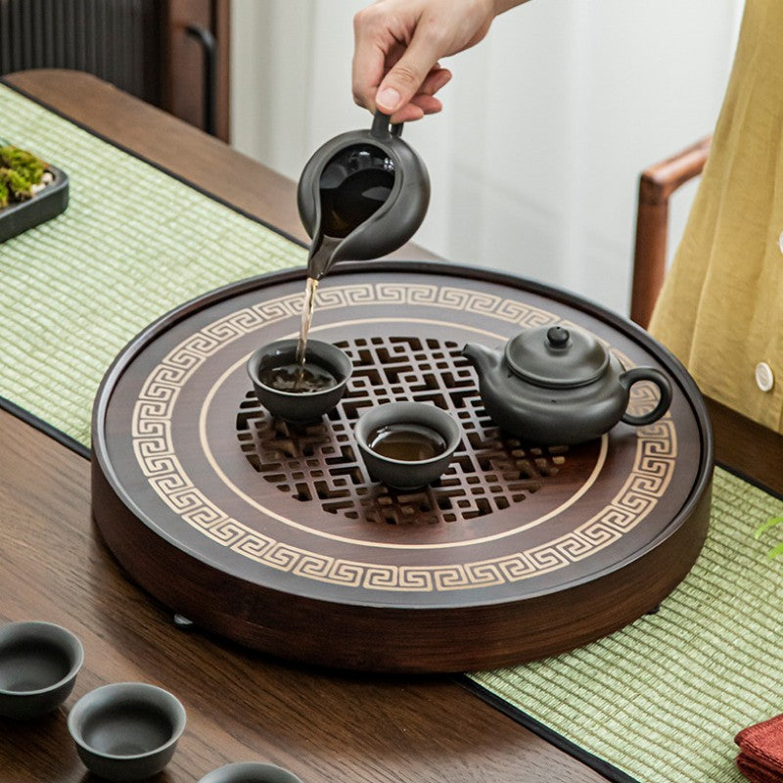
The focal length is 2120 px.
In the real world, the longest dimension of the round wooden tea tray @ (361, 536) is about 0.38m.
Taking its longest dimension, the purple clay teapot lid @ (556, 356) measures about 0.07m.
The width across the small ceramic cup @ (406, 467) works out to 0.06m.
